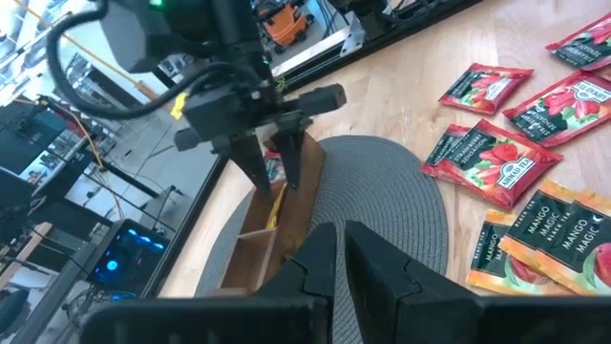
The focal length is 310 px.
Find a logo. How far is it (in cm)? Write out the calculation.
Pixel: (514, 168)
Opposite edges: (499, 184), (525, 158)
Size in the image = sqrt((525 - 499)**2 + (184 - 158)**2) = 37 px
Actual size ~ 3.2 cm
Depth = focal length * actual size / size in the image = 310 * 3.2 / 37 = 26.8 cm
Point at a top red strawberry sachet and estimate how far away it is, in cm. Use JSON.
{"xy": [567, 109], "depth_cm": 26.6}
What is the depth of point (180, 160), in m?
3.610
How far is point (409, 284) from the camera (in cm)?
6.2
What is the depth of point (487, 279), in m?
0.232
